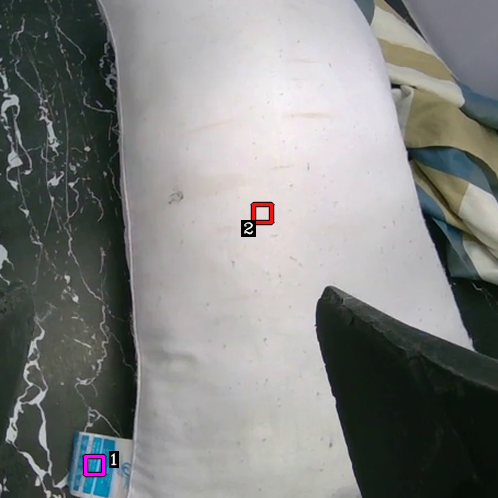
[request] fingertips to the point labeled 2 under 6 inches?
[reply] No
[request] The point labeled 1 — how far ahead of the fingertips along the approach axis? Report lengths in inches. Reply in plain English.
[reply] That'd be 0.9 inches.
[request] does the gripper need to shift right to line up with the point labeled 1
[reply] No
